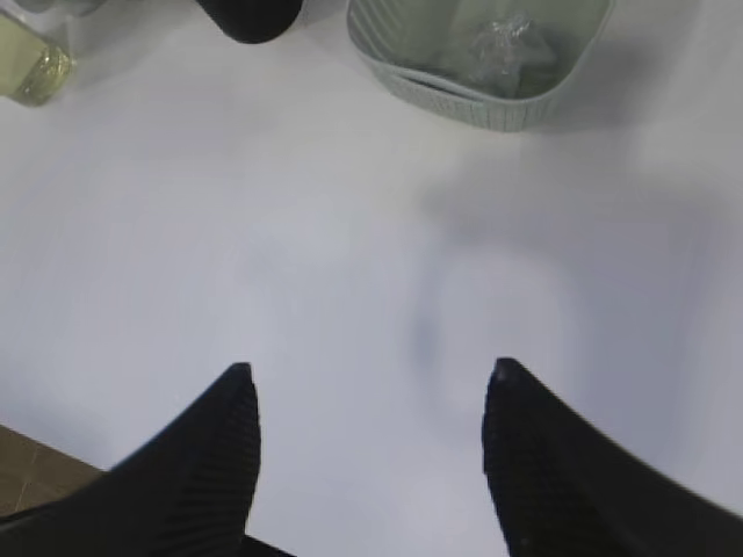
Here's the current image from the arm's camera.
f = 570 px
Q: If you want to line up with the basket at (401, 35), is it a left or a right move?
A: right
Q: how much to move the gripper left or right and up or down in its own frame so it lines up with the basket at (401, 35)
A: right 0.032 m, then up 0.047 m
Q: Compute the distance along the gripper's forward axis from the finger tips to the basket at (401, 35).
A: approx. 0.366 m
